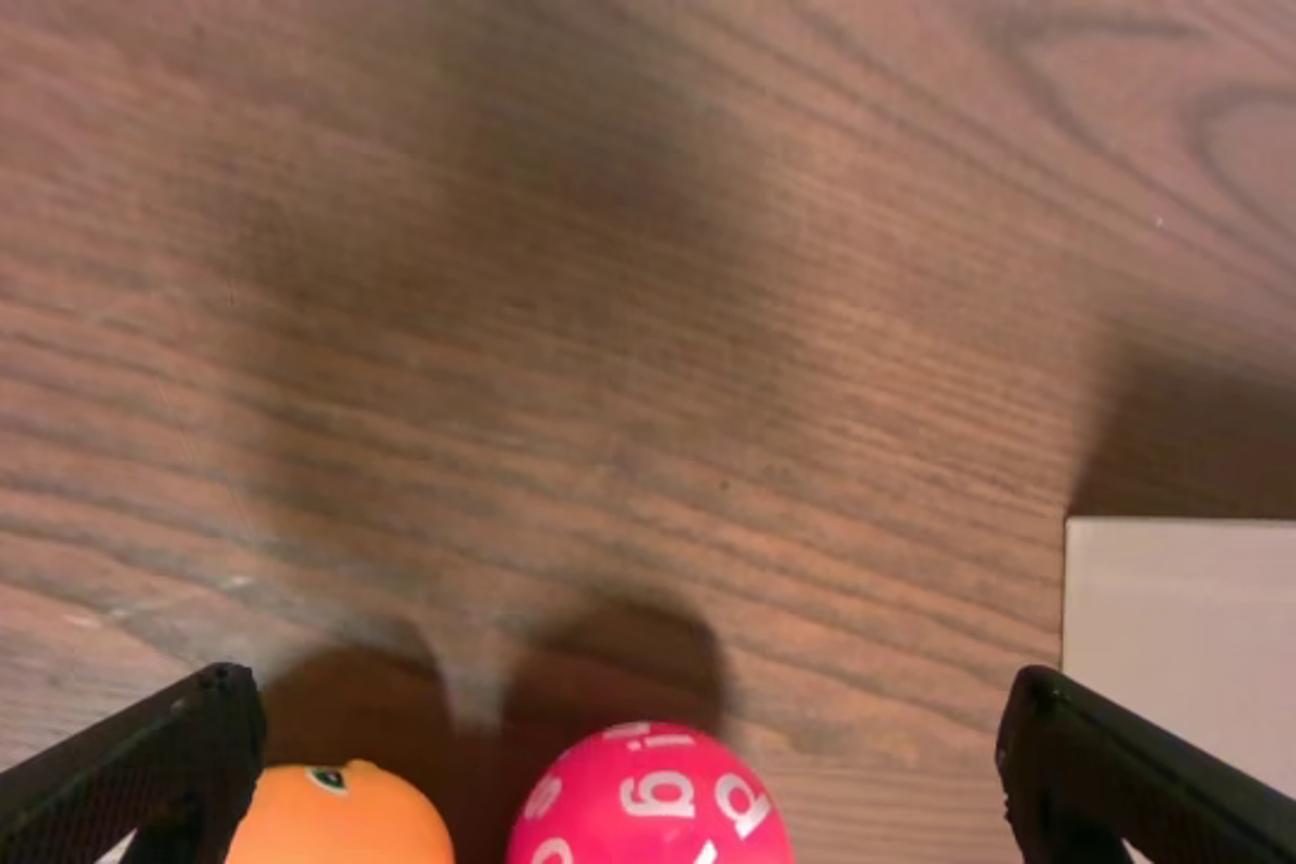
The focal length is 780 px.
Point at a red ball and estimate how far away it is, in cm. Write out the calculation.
Location: (646, 795)
Endpoints: (534, 793), (766, 793)
Span in the image = 766 − 534 = 232 px
Physical span ≈ 5.2 cm
Distance = focal length × physical span ÷ span in the image = 780 × 5.2 ÷ 232 = 17.5 cm
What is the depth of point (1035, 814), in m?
0.091
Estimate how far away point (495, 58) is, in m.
0.216
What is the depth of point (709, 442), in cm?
22.7
